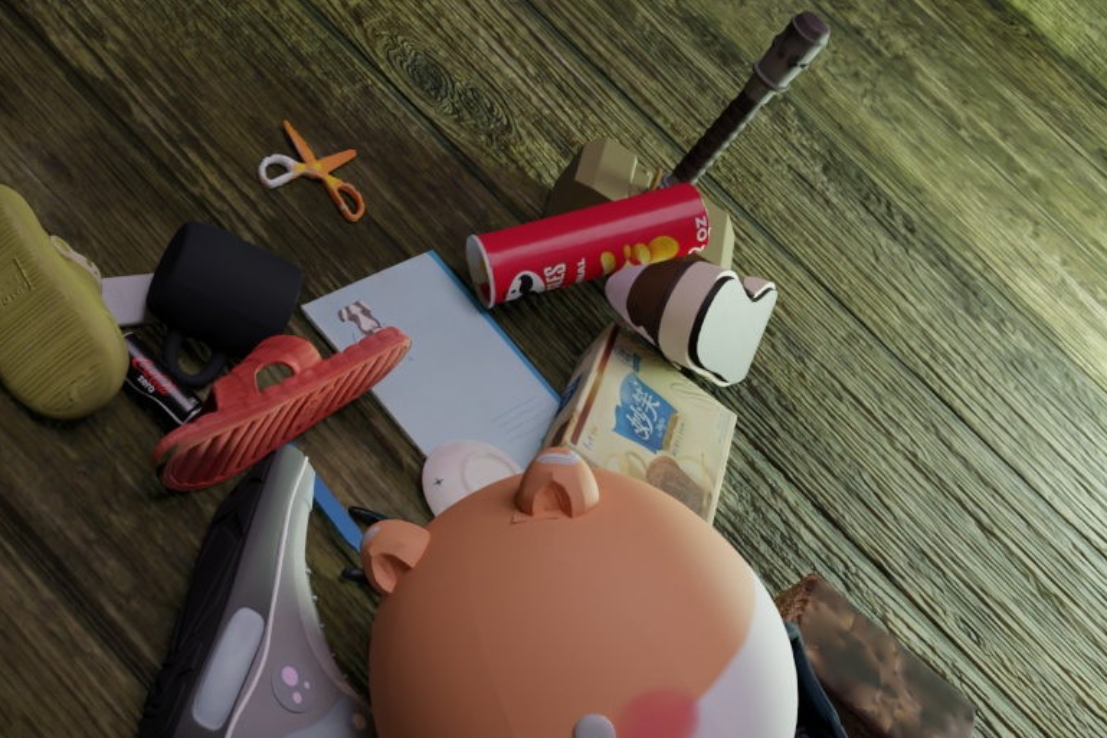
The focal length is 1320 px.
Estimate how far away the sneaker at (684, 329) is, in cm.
128.2
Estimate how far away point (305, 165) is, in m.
1.226
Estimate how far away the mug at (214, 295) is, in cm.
101.5
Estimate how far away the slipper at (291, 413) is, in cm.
98.3
